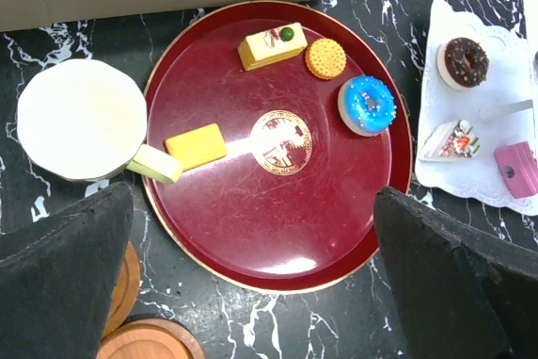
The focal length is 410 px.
Question: To move the blue doughnut off the picture by the shortest route, should it be slid left or right?
Answer: right

Question: Is the horizontal gap from the blue doughnut to the left edge bigger than half the image width?
Answer: yes

